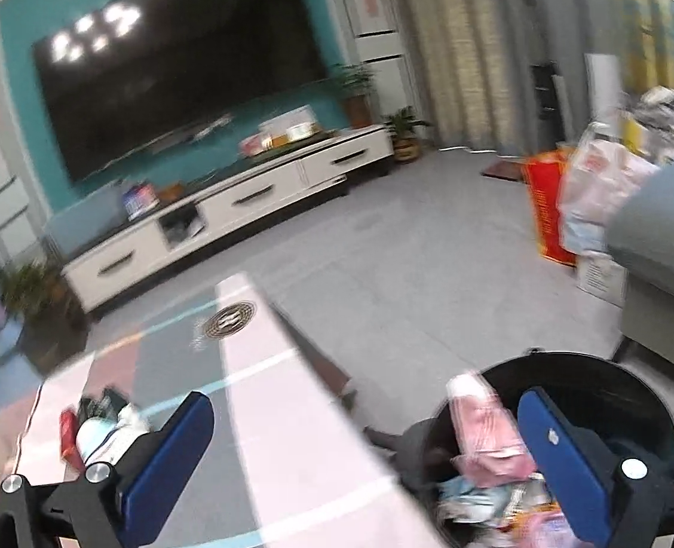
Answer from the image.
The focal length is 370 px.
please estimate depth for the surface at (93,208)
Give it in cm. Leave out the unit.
164.1

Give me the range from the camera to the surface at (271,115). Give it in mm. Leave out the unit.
2098

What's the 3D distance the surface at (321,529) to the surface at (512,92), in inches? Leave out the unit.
90.6

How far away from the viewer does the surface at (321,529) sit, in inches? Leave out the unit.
9.3

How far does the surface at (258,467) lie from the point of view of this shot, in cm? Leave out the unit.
30.2

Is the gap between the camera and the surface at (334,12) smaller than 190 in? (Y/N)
Y

